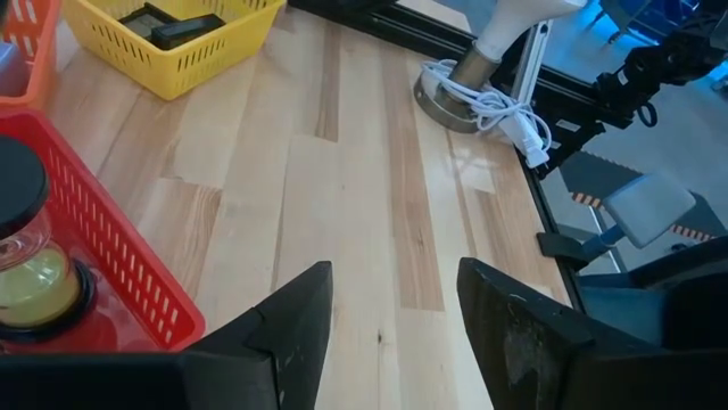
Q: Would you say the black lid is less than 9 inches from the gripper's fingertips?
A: yep
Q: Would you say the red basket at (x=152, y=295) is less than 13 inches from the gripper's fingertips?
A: yep
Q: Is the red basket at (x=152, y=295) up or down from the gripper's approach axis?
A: down
